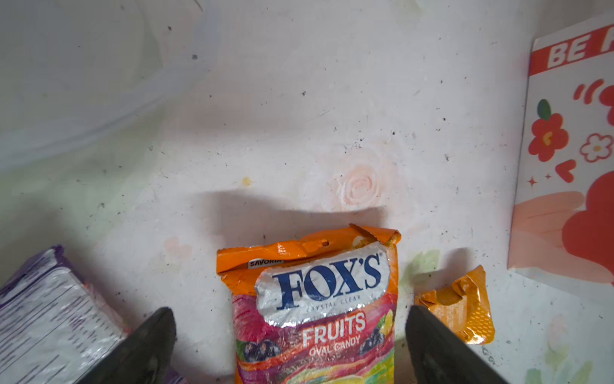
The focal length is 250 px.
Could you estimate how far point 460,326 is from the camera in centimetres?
23.0

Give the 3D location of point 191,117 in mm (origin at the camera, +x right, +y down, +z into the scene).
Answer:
(-72, -44, 152)

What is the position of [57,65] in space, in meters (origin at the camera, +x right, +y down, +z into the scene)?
(-0.135, -0.064, 0.126)

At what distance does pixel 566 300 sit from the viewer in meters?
0.311

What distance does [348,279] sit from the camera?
16.8 cm

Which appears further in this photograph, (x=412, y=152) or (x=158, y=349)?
(x=412, y=152)

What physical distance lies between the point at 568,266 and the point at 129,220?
0.327 meters

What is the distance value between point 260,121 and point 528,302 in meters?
0.327

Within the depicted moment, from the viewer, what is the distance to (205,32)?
0.487 ft

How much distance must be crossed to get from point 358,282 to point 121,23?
7.96 inches

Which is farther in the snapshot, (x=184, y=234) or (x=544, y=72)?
(x=544, y=72)

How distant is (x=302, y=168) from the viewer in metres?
0.182

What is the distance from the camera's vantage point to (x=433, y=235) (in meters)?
0.231

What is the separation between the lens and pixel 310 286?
0.159m

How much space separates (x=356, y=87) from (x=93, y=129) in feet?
0.560

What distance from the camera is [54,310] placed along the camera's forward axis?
12.2 cm

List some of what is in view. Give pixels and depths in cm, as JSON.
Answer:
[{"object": "purple packet", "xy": [29, 333], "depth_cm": 11.9}]

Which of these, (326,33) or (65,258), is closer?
(65,258)
